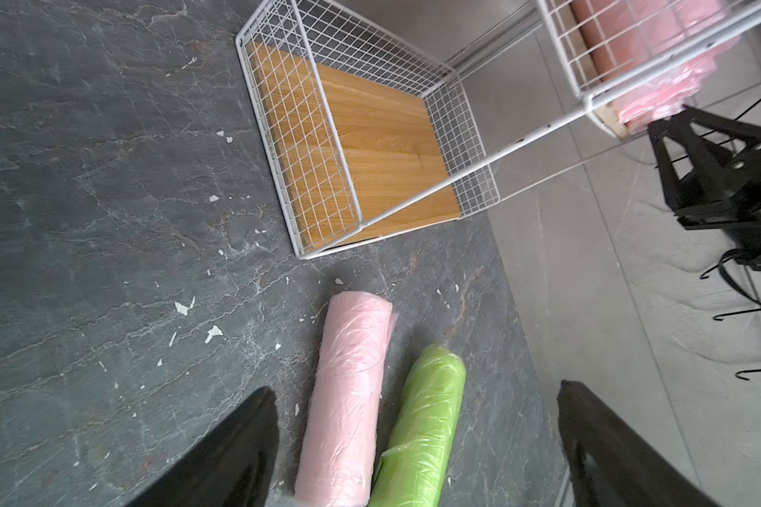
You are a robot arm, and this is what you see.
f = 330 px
Q: Would the gripper be described as being to the right of the pink roll seen at x=337, y=458?
(A) Yes (B) No
A: A
Q: Measured from the camera's view, what's the offset of the pink roll seen at x=337, y=458 from the green roll seen at x=413, y=464 in left/right, up/down and forward/back?
(A) right: 2 inches, up: 1 inch, back: 2 inches (B) left: 2 inches, down: 1 inch, back: 2 inches (C) left: 2 inches, up: 1 inch, back: 2 inches (D) right: 2 inches, down: 1 inch, back: 2 inches
A: C
